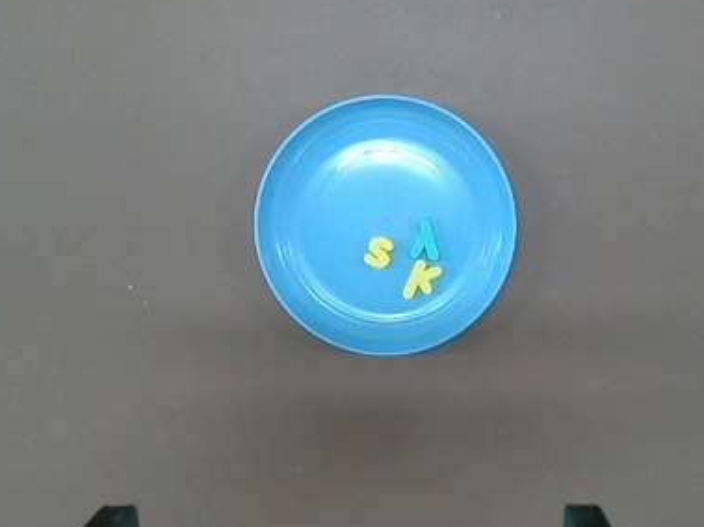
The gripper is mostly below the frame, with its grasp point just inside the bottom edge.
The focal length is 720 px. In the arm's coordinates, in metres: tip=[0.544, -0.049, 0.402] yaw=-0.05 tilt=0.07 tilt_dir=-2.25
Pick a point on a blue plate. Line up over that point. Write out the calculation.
Blue plate: pixel (383, 214)
Spot straight below the gripper: (408, 254)
Error right in the picture ≈ -0.019 m
Error up in the picture ≈ 0.031 m
Picture right, in the arm's axes = (cos(yaw), sin(yaw)) = (cos(-0.05), sin(-0.05)) = (0.999, -0.050)
Picture up, in the arm's axes = (-sin(yaw), cos(yaw)) = (0.050, 0.999)
Move = error right × picture right + error up × picture up = -0.019 × (0.999, -0.050) + 0.031 × (0.050, 0.999) = (-0.017, 0.032) m
New position = tip + move = (0.544, -0.049) + (-0.017, 0.032) = (0.527, -0.017) m
Length of the move = √((-0.017)² + 0.032²) = 0.036 m
Lined up before moving (within 0.02 m)? 0.036 ≥ 0.02, so no
